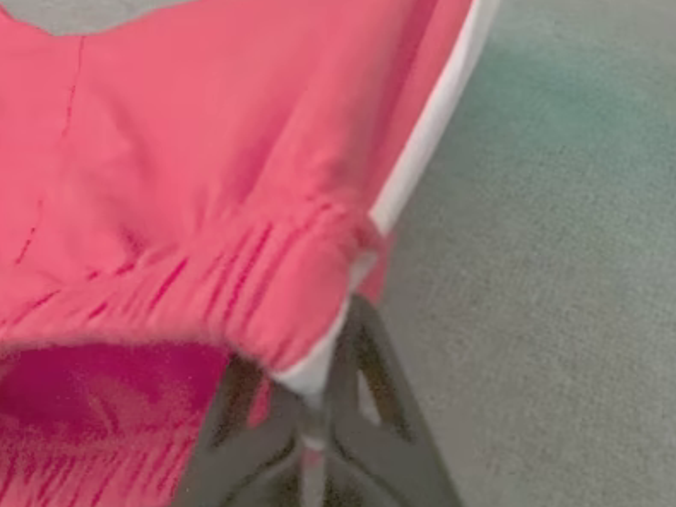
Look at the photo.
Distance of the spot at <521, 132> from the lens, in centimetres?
34.7 centimetres.
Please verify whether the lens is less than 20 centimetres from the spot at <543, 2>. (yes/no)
No.
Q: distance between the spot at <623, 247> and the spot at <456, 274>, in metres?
0.075 metres.
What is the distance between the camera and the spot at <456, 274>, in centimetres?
27.5 centimetres.
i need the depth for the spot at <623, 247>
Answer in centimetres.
31.0 centimetres.
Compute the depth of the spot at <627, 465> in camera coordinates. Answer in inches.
9.5 inches.
